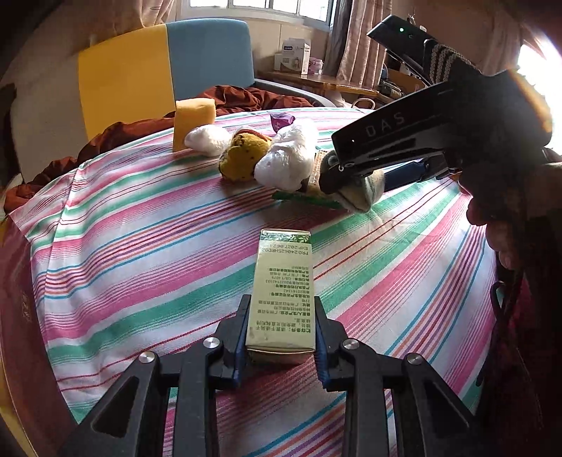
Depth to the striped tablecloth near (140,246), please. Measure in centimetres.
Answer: 14.6 centimetres
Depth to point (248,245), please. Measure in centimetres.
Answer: 15.8 centimetres
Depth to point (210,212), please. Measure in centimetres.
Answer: 17.8 centimetres
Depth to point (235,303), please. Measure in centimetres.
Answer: 12.7 centimetres
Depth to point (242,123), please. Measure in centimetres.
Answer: 32.9 centimetres
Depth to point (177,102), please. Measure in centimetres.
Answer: 21.6 centimetres
